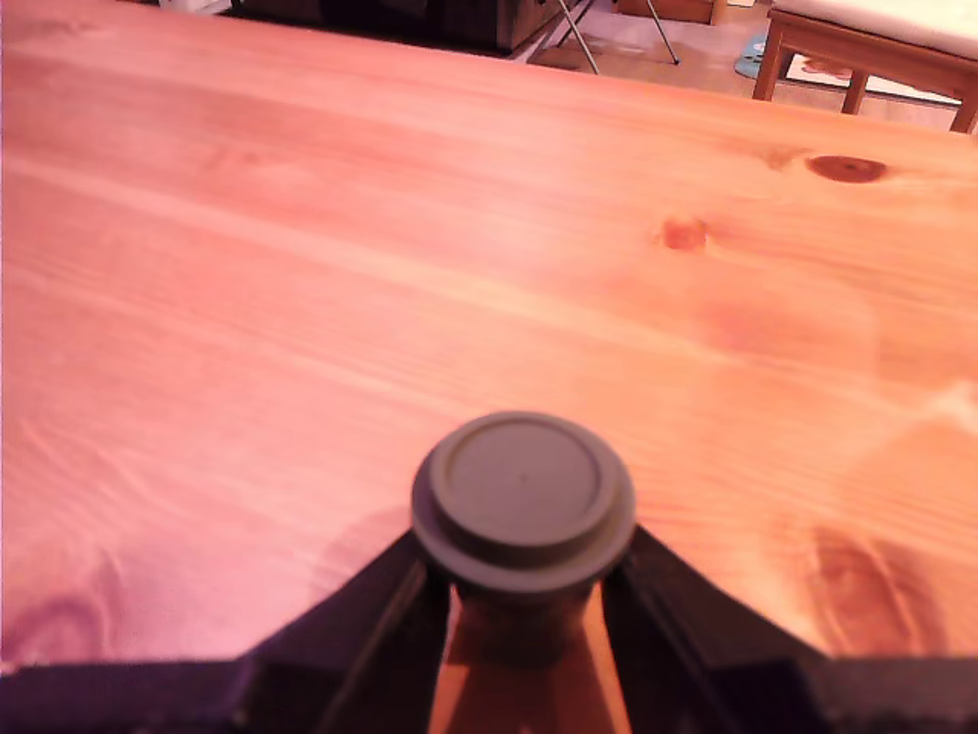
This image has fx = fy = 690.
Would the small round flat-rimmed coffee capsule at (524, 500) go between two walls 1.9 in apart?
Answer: Yes
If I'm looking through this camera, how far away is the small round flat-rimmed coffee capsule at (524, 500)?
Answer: About 11 cm
